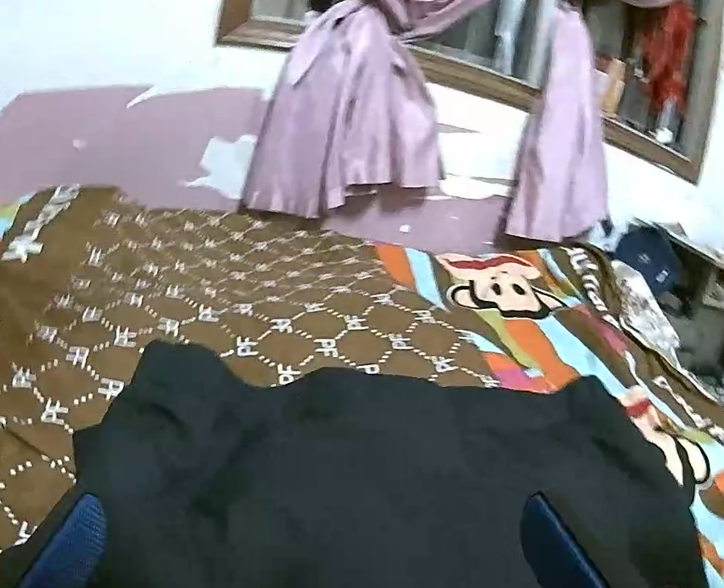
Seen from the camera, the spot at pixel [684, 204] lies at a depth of 156 centimeters.
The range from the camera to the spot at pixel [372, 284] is 80 centimeters.
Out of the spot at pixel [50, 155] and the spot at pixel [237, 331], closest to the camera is the spot at pixel [237, 331].
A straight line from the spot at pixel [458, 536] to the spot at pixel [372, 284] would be 55 centimeters long.
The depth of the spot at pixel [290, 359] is 60 centimeters.
